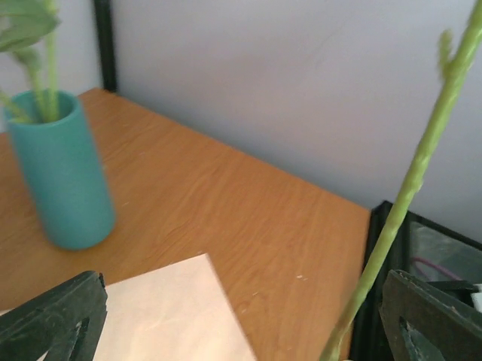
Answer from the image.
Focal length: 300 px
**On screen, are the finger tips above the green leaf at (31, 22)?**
no

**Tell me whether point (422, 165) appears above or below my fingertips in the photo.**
above

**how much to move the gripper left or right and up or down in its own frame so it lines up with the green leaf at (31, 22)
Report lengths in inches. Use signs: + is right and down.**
(-6.9, -3.6)

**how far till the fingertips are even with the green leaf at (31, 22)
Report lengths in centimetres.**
20.0

